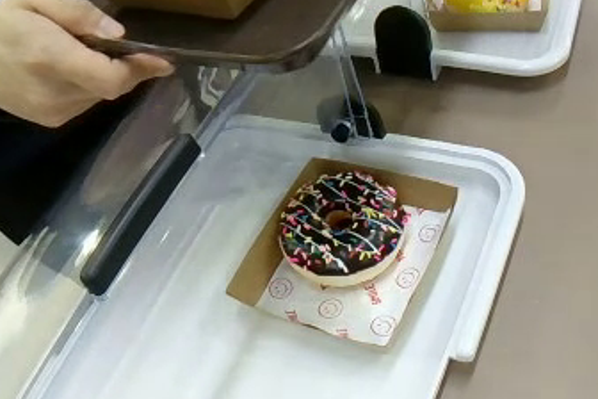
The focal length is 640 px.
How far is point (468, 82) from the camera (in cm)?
59.5
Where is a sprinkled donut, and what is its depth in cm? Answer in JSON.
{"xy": [342, 223], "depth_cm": 46.9}
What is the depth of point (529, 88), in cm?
57.6
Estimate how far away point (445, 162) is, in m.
0.506
